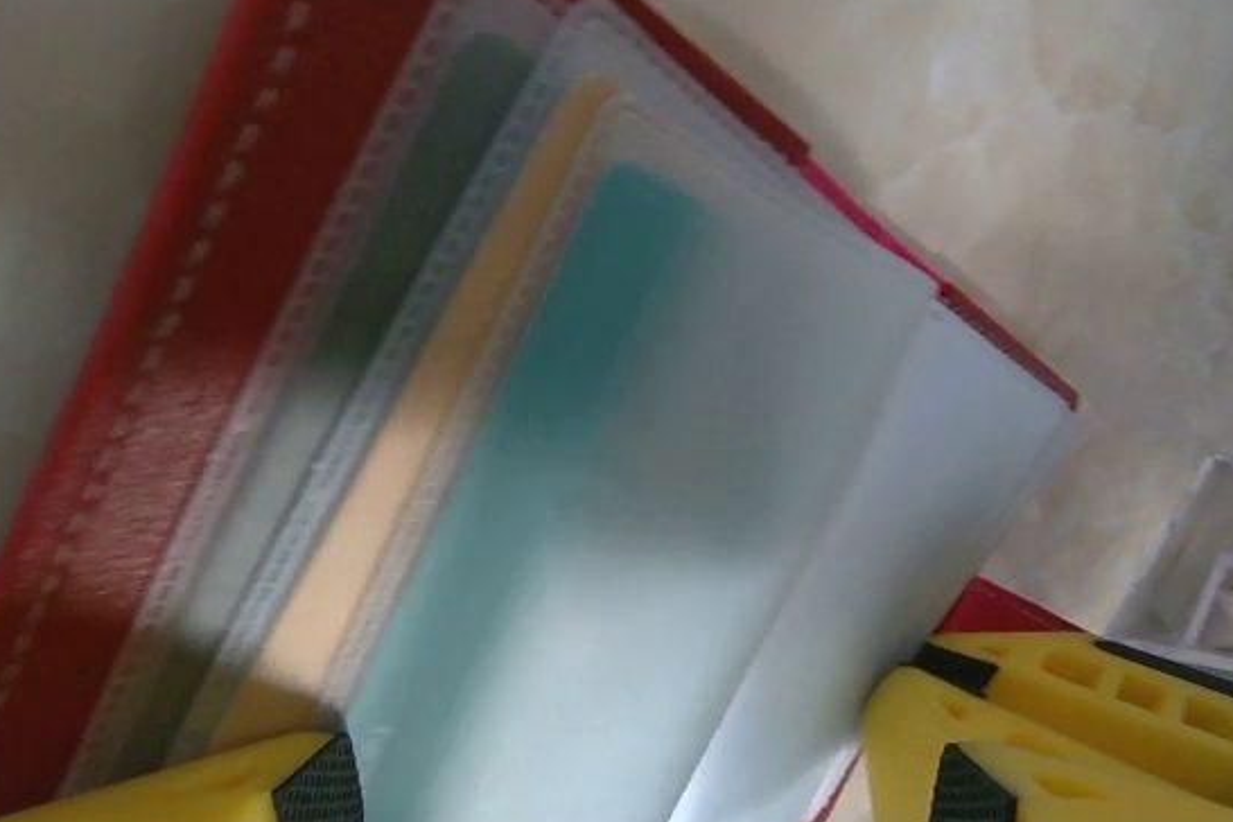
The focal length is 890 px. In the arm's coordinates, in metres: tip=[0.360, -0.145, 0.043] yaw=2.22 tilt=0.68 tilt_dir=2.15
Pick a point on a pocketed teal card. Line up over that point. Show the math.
Pocketed teal card: at (588, 473)
Going straight down, the gripper lands at: (552, 686)
Error right in the picture ≈ 0.005 m
Error up in the picture ≈ 0.028 m
Picture right, in the arm's axes = (cos(yaw), sin(yaw)) = (cos(2.22), sin(2.22)) = (-0.605, 0.797)
Picture up, in the arm's axes = (-sin(yaw), cos(yaw)) = (-0.797, -0.605)
Move = error right · picture right + error up · picture up = 0.005 · (-0.605, 0.797) + 0.028 · (-0.797, -0.605) = (-0.025, -0.013) m
Target = tip + move = (0.360, -0.145) + (-0.025, -0.013) = (0.335, -0.158) m
Length of the move = √((-0.025)² + (-0.013)²) = 0.028 m
Lined up before moving (within 0.02 m)? 0.028 ≥ 0.02, so no
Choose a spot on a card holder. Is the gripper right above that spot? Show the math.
Card holder: at (159, 360)
Going straight down, the gripper lands at: (552, 686)
Error right in the picture ≈ -0.032 m
Error up in the picture ≈ 0.049 m
Picture right, in the arm's axes = (cos(yaw), sin(yaw)) = (cos(2.22), sin(2.22)) = (-0.605, 0.797)
Picture up, in the arm's axes = (-sin(yaw), cos(yaw)) = (-0.797, -0.605)
Move = error right · picture right + error up · picture up = -0.032 · (-0.605, 0.797) + 0.049 · (-0.797, -0.605) = (-0.020, -0.055) m
Target = tip + move = (0.360, -0.145) + (-0.020, -0.055) = (0.340, -0.200) m
Length of the move = √((-0.020)² + (-0.055)²) = 0.059 m
Lined up (within 0.02 m)? 0.059 ≥ 0.02, so no
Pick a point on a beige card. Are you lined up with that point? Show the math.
Beige card: at (457, 371)
Going straight down, the gripper lands at: (552, 686)
Error right in the picture ≈ -0.008 m
Error up in the picture ≈ 0.042 m
Picture right, in the arm's axes = (cos(yaw), sin(yaw)) = (cos(2.22), sin(2.22)) = (-0.605, 0.797)
Picture up, in the arm's axes = (-sin(yaw), cos(yaw)) = (-0.797, -0.605)
Move = error right · picture right + error up · picture up = -0.008 · (-0.605, 0.797) + 0.042 · (-0.797, -0.605) = (-0.029, -0.032) m
Target = tip + move = (0.360, -0.145) + (-0.029, -0.032) = (0.331, -0.177) m
Length of the move = √((-0.029)² + (-0.032)²) = 0.043 m
Lined up (within 0.02 m)? 0.043 ≥ 0.02, so no
